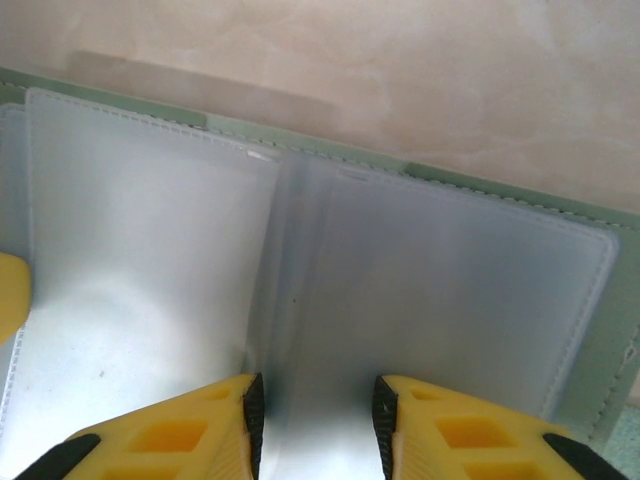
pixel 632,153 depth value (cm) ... 7.8
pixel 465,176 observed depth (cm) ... 8.2
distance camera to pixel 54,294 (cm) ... 9.4
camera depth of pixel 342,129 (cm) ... 8.3
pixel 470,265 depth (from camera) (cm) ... 8.2
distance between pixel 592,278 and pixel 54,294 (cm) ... 12.3
